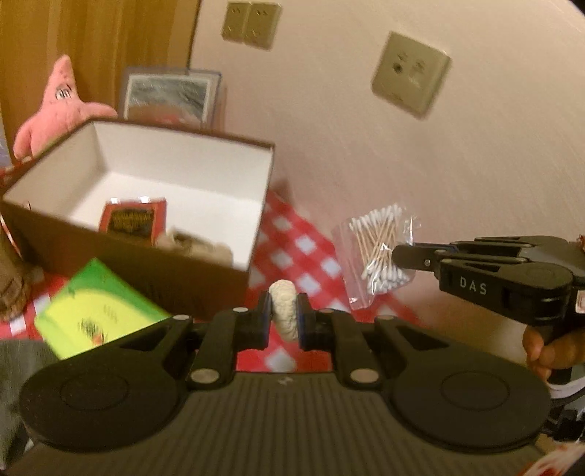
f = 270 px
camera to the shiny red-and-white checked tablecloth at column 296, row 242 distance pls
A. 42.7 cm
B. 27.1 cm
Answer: A. 42.7 cm
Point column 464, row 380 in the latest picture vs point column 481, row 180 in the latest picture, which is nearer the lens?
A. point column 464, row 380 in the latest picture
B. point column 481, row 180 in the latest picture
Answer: A. point column 464, row 380 in the latest picture
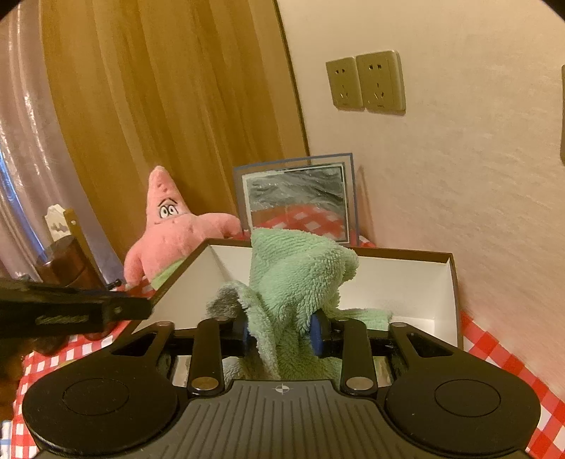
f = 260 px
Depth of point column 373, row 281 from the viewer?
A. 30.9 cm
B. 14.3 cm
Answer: A. 30.9 cm
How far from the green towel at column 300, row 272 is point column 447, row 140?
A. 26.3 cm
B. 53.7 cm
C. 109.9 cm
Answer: A. 26.3 cm
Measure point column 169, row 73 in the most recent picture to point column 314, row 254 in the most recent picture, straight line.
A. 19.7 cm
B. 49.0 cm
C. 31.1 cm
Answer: B. 49.0 cm
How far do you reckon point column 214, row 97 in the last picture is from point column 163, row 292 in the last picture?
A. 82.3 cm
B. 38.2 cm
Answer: B. 38.2 cm
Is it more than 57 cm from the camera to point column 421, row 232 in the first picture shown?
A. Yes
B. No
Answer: B. No
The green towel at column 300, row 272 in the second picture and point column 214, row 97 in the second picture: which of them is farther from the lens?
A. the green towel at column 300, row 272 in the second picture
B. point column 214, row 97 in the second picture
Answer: B. point column 214, row 97 in the second picture
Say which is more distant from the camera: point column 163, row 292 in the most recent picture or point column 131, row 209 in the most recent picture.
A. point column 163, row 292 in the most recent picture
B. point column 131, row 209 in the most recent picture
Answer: B. point column 131, row 209 in the most recent picture
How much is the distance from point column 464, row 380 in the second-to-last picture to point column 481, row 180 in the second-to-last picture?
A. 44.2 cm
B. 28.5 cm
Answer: B. 28.5 cm
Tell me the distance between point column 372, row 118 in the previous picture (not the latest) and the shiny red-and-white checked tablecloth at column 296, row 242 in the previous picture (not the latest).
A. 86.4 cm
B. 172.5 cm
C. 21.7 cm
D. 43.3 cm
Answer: C. 21.7 cm
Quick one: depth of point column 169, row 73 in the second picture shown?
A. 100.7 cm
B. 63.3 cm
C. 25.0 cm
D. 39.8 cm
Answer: D. 39.8 cm
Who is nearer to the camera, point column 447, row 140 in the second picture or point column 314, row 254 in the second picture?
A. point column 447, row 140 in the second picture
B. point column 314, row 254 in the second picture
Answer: B. point column 314, row 254 in the second picture
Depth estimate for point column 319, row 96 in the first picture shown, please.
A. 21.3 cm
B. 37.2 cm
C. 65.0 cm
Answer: B. 37.2 cm
